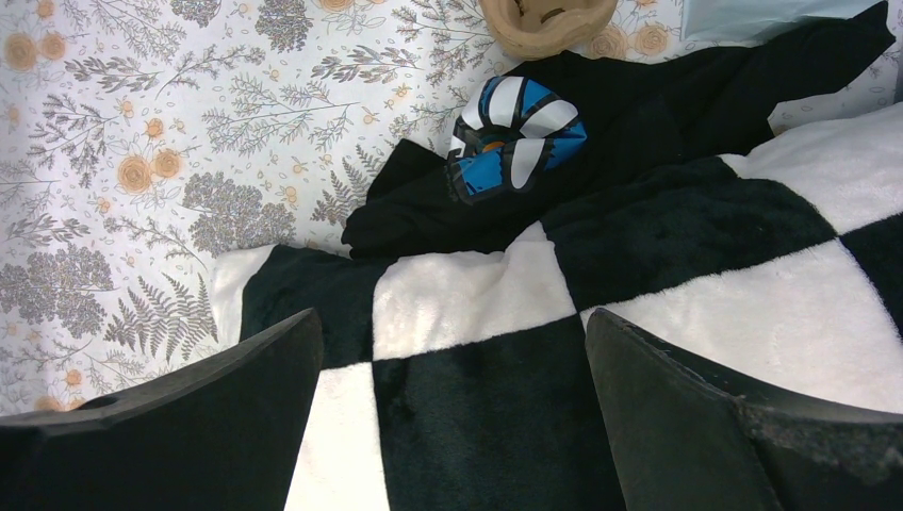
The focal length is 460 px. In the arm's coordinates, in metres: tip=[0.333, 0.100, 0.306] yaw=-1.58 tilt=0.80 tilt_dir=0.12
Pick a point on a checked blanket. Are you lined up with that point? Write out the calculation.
Checked blanket: at (639, 266)
Spot straight below the gripper: (490, 265)
Offset right in the picture ≈ 0.093 m
Offset up in the picture ≈ 0.004 m
Picture right, in the arm's axes = (cos(yaw), sin(yaw)) = (cos(-1.58), sin(-1.58)) = (-0.009, -1.000)
Picture up, in the arm's axes = (-sin(yaw), cos(yaw)) = (1.000, -0.009)
Move = offset right * picture right + offset up * picture up = 0.093 * (-0.009, -1.000) + 0.004 * (1.000, -0.009) = (0.003, -0.093) m
Goal = tip + move = (0.333, 0.100) + (0.003, -0.093) = (0.336, 0.007) m
Distance to move = sqrt(0.003^2 + (-0.093)^2) = 0.093 m
Lined up (within 0.02 m)? 0.093 >= 0.02, so no
